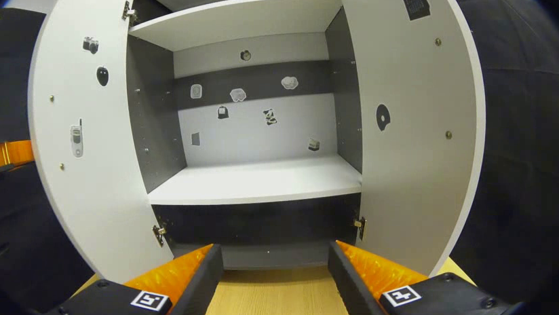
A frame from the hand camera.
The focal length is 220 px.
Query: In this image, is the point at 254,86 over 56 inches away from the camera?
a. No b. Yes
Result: a. No
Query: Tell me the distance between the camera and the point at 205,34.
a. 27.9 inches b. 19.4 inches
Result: b. 19.4 inches
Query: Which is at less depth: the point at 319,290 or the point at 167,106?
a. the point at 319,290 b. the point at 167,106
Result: a. the point at 319,290
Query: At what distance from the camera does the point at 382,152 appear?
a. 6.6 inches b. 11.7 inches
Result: b. 11.7 inches
